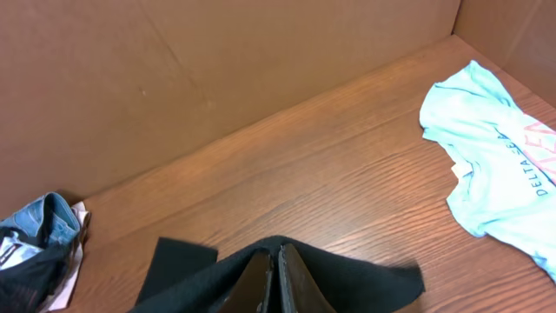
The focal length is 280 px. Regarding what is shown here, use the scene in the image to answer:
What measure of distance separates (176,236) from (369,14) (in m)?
0.670

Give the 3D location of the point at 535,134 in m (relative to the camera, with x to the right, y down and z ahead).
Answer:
(0.516, -0.042, 0.553)

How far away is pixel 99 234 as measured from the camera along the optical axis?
0.723m

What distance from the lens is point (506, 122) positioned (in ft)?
1.899

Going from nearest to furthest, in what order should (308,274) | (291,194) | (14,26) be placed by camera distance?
1. (308,274)
2. (14,26)
3. (291,194)

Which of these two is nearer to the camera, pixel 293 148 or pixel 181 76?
pixel 181 76

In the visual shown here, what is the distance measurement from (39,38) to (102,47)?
87mm

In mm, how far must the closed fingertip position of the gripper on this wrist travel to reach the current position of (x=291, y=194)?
547

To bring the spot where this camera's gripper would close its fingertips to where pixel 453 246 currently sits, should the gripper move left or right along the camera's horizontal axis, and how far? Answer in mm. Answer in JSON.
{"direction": "right", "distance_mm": 318}

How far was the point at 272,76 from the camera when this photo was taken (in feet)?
2.206

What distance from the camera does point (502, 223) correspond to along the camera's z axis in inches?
19.28

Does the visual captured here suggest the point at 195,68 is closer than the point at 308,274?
No

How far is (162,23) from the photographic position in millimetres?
500

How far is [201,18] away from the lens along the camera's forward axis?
1.690 feet

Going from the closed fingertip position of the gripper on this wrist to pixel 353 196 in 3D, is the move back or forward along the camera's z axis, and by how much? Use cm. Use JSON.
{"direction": "forward", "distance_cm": 50.1}

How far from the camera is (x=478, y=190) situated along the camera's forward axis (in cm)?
53.0

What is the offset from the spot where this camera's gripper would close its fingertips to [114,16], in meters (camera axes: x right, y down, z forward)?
(-0.269, -0.267, 0.372)

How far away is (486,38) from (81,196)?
1122 mm

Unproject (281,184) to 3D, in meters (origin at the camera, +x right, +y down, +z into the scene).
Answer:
(0.015, 0.068, 0.658)

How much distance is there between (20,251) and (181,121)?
44.6 centimetres

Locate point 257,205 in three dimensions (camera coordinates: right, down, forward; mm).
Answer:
(-41, 115, 646)

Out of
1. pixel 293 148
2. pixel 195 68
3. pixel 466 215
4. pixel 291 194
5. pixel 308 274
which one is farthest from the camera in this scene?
pixel 293 148

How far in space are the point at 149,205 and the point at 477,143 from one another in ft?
2.537

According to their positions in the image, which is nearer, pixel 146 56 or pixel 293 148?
pixel 146 56

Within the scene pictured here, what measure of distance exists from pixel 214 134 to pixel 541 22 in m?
0.741

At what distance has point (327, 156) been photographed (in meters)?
0.664

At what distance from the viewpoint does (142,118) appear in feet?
2.119
